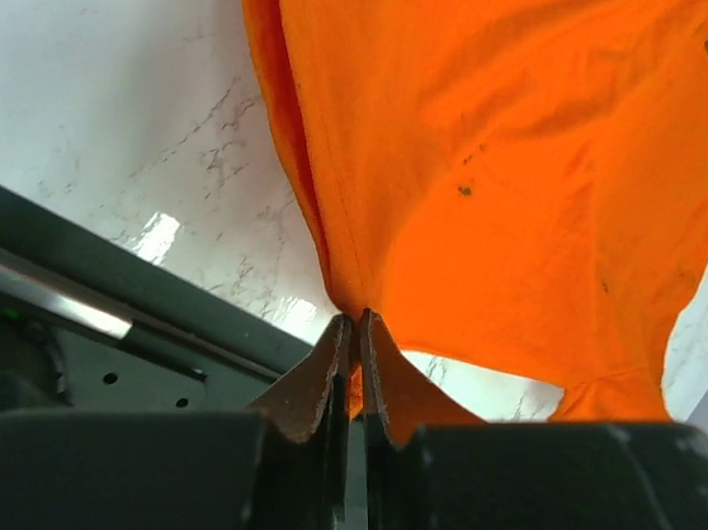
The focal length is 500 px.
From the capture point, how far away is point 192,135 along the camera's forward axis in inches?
8.76

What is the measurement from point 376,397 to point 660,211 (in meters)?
0.449

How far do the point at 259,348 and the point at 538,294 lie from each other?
0.668 ft

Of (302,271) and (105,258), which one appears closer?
(105,258)

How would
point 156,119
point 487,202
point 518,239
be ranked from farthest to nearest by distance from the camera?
point 518,239 > point 487,202 > point 156,119

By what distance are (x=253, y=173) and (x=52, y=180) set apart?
8.5 cm

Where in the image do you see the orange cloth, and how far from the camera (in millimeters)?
[518,147], 301 millimeters

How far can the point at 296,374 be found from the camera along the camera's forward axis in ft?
0.318

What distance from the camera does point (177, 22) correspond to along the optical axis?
0.203 meters

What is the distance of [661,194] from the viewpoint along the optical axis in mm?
431

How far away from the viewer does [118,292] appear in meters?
0.237

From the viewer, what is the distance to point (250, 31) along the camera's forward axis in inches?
8.05

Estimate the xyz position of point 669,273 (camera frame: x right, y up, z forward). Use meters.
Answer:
(0.310, -0.008, 0.482)

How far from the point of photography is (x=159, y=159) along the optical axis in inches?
8.62

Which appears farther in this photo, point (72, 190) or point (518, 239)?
point (518, 239)

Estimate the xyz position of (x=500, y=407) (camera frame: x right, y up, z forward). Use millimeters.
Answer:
(131, -128, 444)

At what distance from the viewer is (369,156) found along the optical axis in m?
0.232

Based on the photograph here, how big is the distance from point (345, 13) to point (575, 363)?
1.050 feet
